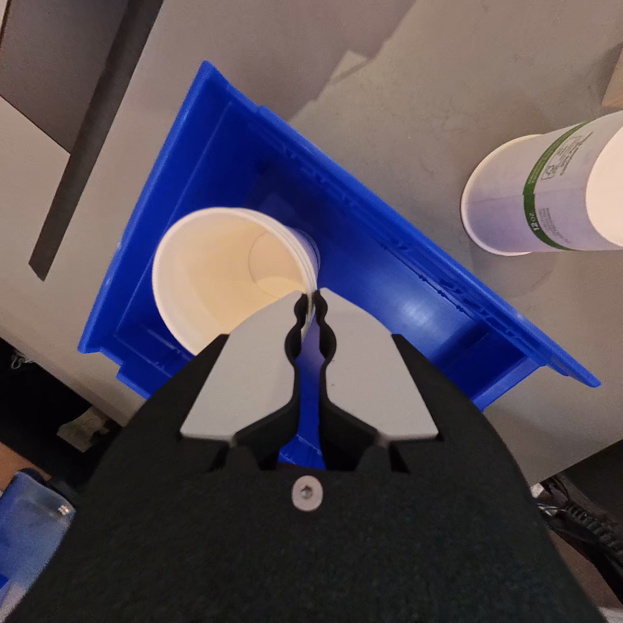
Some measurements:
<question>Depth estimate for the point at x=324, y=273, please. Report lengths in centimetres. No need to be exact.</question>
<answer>That's 26 cm.</answer>
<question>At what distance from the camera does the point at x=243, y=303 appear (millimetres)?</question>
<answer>180 mm.</answer>
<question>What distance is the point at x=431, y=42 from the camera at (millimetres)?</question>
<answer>About 193 mm.</answer>
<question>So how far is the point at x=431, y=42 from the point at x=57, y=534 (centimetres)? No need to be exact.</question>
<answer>It comes to 54 cm.</answer>
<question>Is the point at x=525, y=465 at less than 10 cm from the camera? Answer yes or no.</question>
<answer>No.</answer>
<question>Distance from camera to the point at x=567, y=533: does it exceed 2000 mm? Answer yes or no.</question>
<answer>No.</answer>
